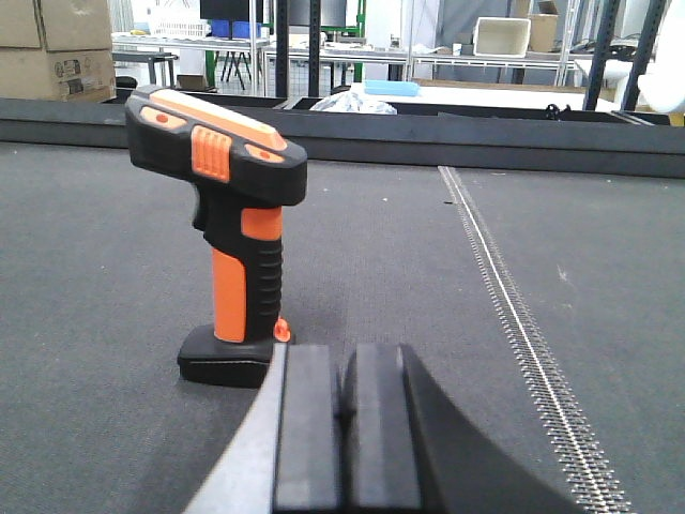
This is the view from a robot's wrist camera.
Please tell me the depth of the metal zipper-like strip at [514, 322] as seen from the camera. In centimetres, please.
44.7 centimetres
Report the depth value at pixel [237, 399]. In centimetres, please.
34.5 centimetres
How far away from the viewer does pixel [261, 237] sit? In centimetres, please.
33.4 centimetres
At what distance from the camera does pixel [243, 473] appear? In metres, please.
0.077 metres
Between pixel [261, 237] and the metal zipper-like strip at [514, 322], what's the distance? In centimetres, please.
23.6 centimetres
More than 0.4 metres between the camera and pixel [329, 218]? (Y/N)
Y
